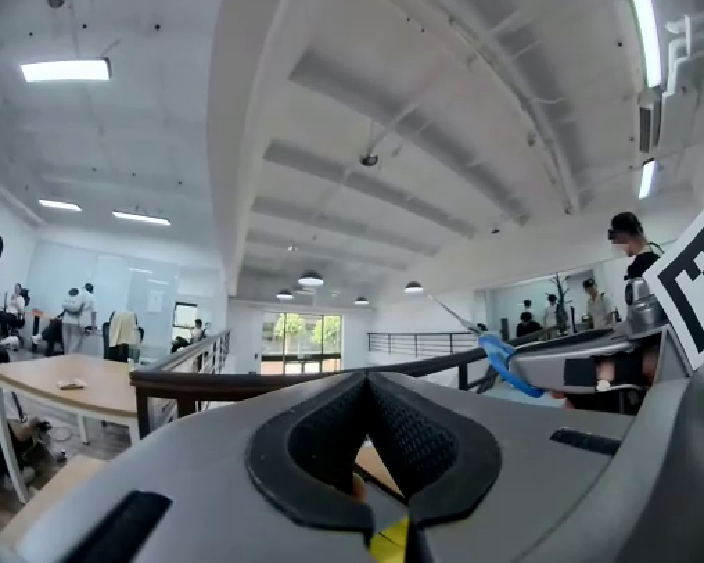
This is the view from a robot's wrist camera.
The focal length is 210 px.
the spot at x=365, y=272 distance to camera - 6.97 m
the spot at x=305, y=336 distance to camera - 6.25 m
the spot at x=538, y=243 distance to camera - 3.87 m
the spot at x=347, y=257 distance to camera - 6.03 m
